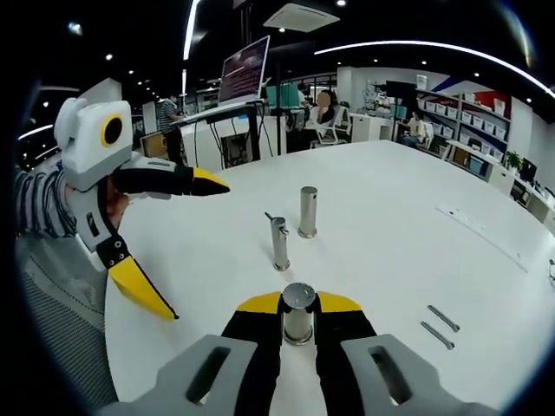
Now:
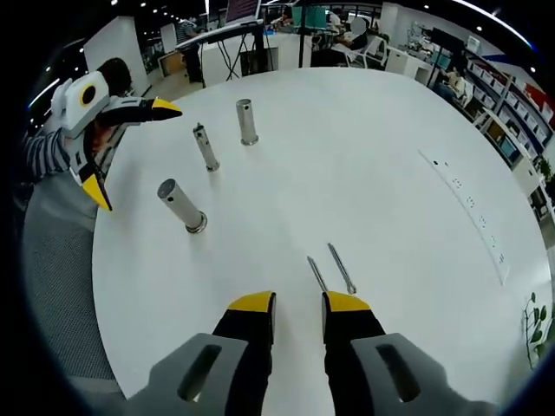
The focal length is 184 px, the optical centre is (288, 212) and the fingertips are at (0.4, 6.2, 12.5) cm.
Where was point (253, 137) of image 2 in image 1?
[313, 229]
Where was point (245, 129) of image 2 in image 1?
[307, 220]
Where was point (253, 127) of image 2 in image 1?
[314, 218]
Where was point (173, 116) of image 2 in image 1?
[219, 192]
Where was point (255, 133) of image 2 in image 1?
[314, 224]
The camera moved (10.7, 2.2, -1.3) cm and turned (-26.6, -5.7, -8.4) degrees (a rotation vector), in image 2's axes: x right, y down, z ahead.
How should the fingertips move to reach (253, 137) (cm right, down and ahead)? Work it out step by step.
Match in image 1: (313, 229)
Lens distortion: small
Corrected for the turn = (313, 229) rotated by (26.6, 5.7, 8.4) degrees = (338, 145)
Parallax in x = 338 − 253 = 85 px
Pixels from centre = 338 − 288 = 50 px
Depth = (focal length × move right − pixels from centre × move ahead) / parallax = (184 × 10.7 − 50 × (-1.3)) / 85 = (1968.8 − (-65)) / 85 = 2033.8 / 85 = 23.9 cm
Right of the camera ≈ -4.9 cm
Down from the camera ≈ -10.5 cm
From the fingertips = (right, down, depth) − fingertips = (-4.9, -10.5, 23.9) − (0.4, 6.2, 12.5) = (-5.3, -16.7, 11.4) cm
Between the fingers? no
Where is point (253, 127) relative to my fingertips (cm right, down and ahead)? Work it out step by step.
Match in image 1: (314, 218)
Lens distortion: small
Corrected for the turn = (314, 218) rotated by (26.6, 5.7, 8.4) degrees = (342, 133)
Parallax in x = 342 − 253 = 89 px
Pixels from centre = 342 − 288 = 54 px
Depth = (focal length × move right − pixels from centre × move ahead) / parallax = (184 × 10.7 − 54 × (-1.3)) / 89 = (1968.8 − (-70.2)) / 89 = 2039 / 89 = 22.9 cm
Right of the camera ≈ -4.7 cm
Down from the camera ≈ -11.5 cm
From the fingertips = (right, down, depth) − fingertips = (-4.7, -11.5, 22.9) − (0.4, 6.2, 12.5) = (-5.1, -17.7, 10.4) cm
Between the fingers? no
